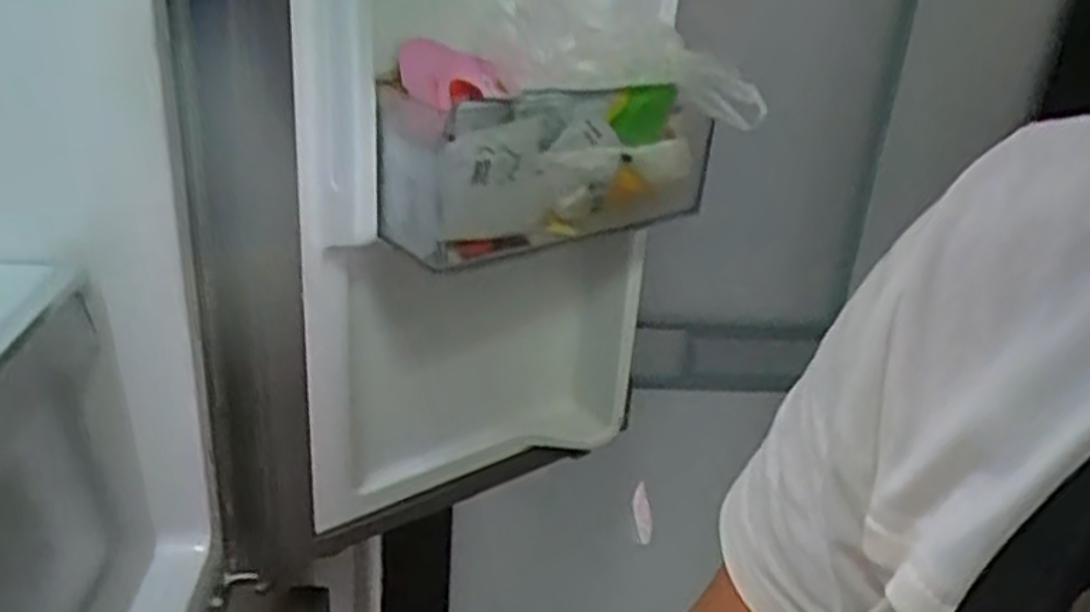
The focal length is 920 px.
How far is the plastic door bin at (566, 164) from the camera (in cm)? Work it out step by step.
Edges: (378, 171), (705, 177)
Real size ≈ 21.0 cm
Size in pixels = sqrt((705 - 378)^2 + (177 - 171)^2) = 327 px
Depth = focal length * real size / size in pixels = 920 * 21.0 / 327 = 59.1 cm
